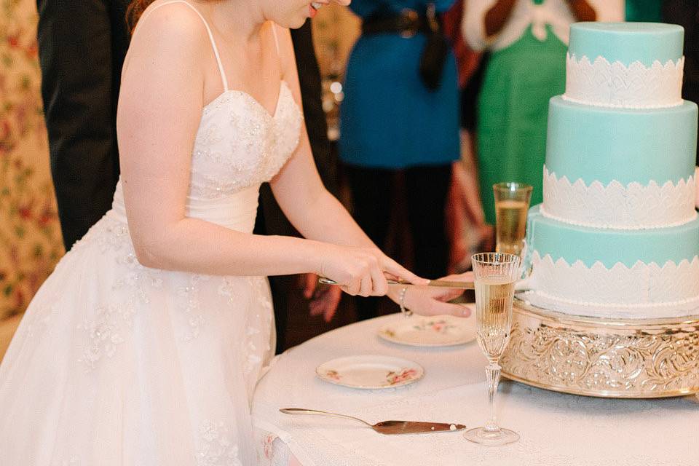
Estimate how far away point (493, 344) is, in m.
1.564
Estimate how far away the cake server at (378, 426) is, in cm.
163.5
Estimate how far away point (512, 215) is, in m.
1.979
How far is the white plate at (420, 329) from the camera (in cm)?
216.8
